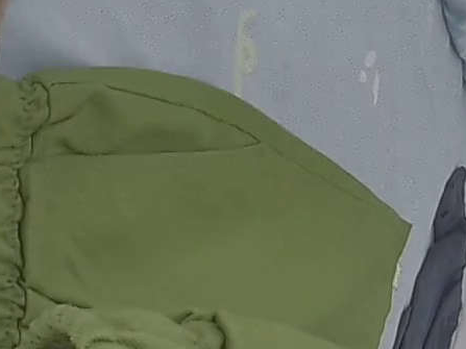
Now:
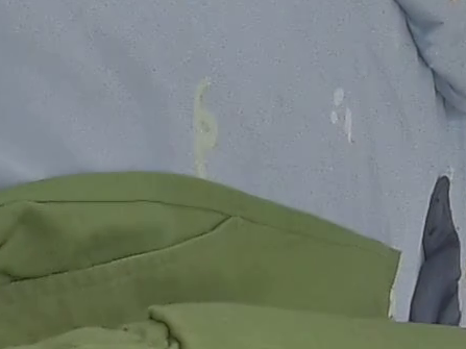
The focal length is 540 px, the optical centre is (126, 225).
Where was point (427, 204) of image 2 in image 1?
[443, 187]
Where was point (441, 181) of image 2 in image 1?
[458, 170]
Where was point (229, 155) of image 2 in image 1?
[265, 84]
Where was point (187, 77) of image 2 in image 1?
[235, 4]
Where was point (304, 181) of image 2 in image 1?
[330, 129]
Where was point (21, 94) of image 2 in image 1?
out of view
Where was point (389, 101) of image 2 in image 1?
[416, 78]
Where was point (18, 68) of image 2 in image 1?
out of view
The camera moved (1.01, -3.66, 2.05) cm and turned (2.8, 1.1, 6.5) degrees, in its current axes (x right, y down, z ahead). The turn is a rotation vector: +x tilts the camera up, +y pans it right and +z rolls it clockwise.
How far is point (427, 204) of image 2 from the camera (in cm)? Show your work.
Match in image 1: (443, 187)
Lens distortion: too large to triangulate
Depth by eye ≈ 66.1 cm
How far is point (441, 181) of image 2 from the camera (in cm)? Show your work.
Match in image 1: (458, 170)
Lens distortion: too large to triangulate
Depth by eye ≈ 72.5 cm
